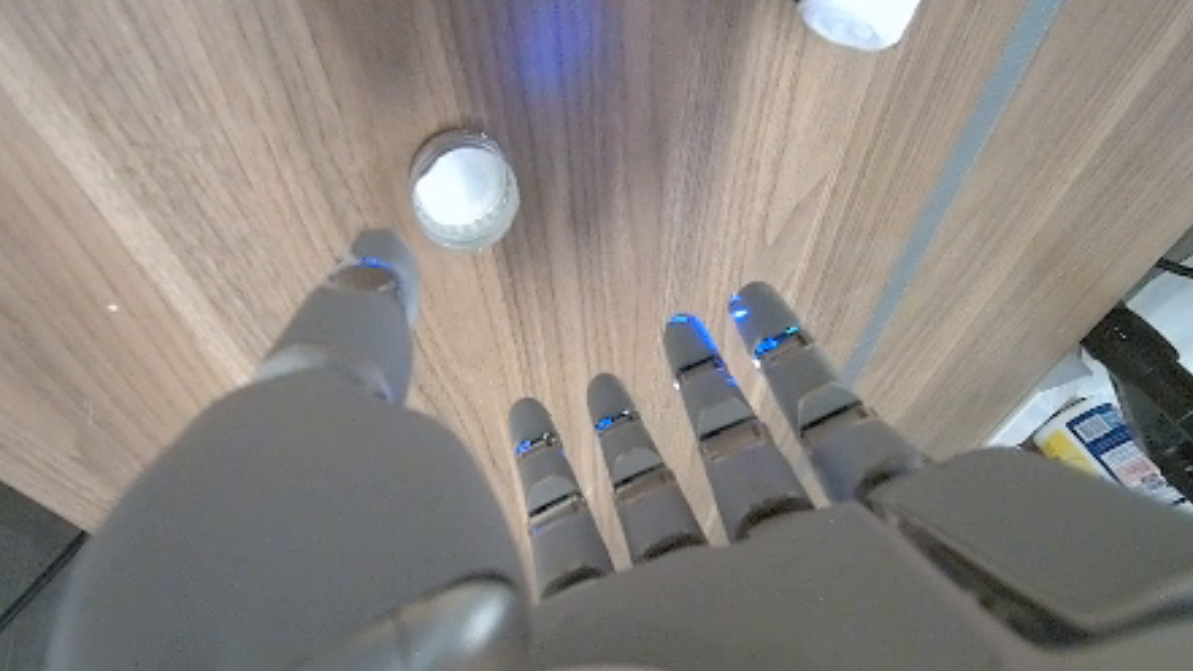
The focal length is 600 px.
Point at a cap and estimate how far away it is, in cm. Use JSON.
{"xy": [463, 190], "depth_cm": 20.4}
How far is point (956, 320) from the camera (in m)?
0.426
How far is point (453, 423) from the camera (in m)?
0.325
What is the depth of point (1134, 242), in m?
0.422
